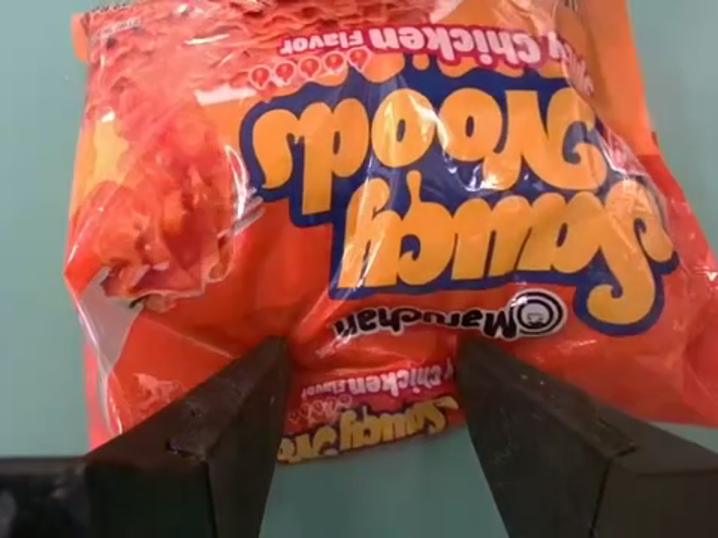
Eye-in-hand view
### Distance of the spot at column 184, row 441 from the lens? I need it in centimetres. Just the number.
6.0

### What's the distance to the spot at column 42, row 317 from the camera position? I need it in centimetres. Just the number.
11.6

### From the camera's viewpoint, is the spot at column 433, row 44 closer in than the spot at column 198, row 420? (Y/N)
N.

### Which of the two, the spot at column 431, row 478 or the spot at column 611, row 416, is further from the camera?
spot at column 431, row 478

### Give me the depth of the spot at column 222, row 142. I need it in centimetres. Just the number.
8.7

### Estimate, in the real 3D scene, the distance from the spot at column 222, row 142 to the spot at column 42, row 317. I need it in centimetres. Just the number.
7.1

